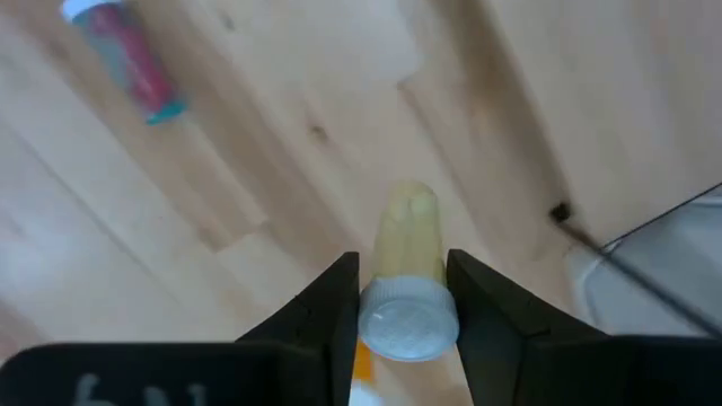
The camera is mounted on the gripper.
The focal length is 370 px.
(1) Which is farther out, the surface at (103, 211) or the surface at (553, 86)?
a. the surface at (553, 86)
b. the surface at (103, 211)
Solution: b.
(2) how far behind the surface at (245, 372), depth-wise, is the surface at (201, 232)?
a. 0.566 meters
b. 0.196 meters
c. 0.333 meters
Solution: b.
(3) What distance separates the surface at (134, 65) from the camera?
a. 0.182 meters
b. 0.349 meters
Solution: a.
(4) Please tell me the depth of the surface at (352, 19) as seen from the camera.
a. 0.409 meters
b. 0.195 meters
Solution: b.
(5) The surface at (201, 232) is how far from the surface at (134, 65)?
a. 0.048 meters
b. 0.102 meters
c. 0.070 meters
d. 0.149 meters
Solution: b.
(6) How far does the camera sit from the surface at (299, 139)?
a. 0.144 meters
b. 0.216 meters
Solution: b.
